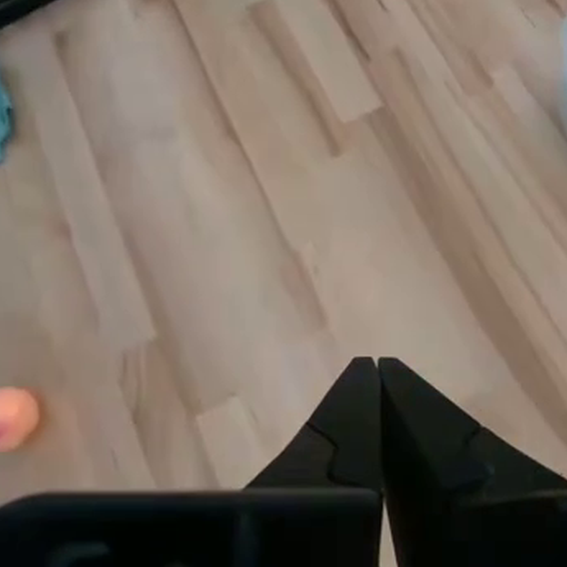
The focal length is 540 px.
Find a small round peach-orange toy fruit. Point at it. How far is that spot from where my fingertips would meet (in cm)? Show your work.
Where the fingertips would meet: pixel (384, 380), depth ≈ 10.9 cm
Small round peach-orange toy fruit: pixel (2, 416), depth ≈ 42.9 cm
Ahead = object depth − fingertip depth = 42.9 − 10.9 = 32.0 cm
Right of the fingertips ≈ -27.7 cm
Down from the fingertips ≈ 8.5 cm
Total distance = √(ahead² + right² + down²) = √(32.0² + (-27.7)² + 8.5²) = 43.2 cm
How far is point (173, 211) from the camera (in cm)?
50.2
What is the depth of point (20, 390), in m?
0.448
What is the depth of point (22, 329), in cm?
49.1
